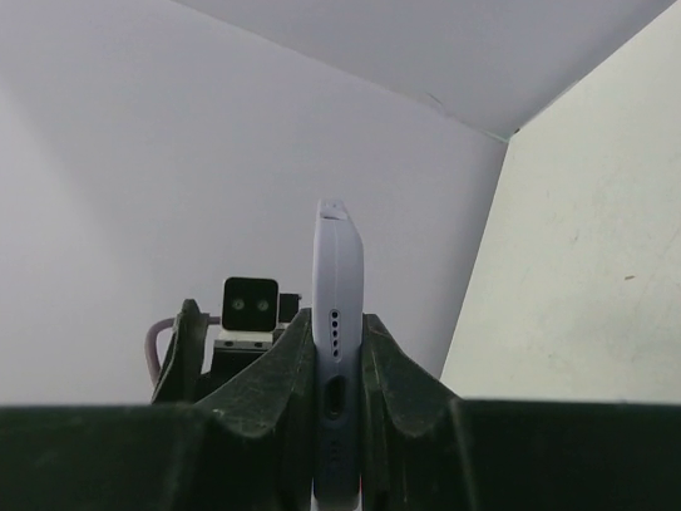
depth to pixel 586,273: 21in
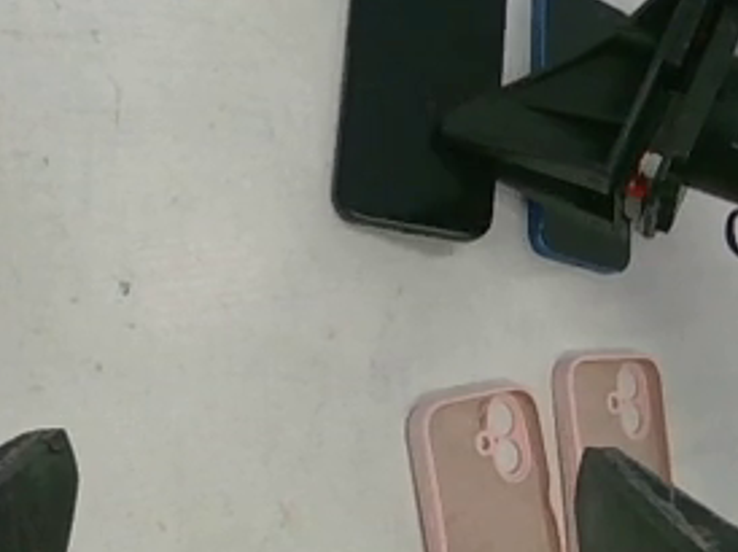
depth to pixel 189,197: 16in
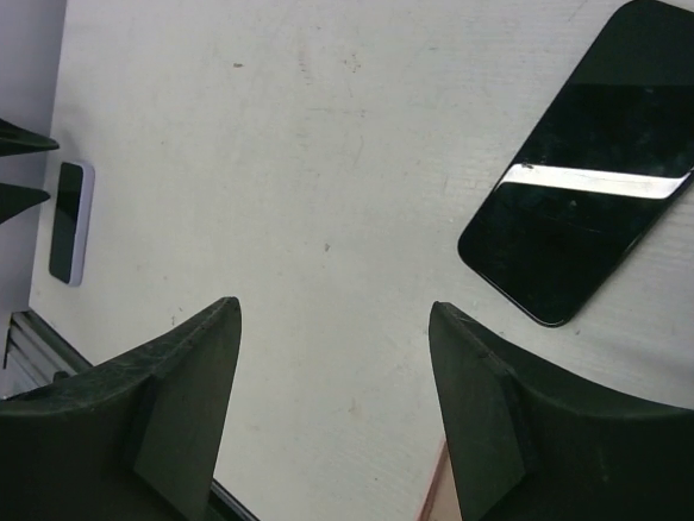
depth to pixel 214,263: 16in
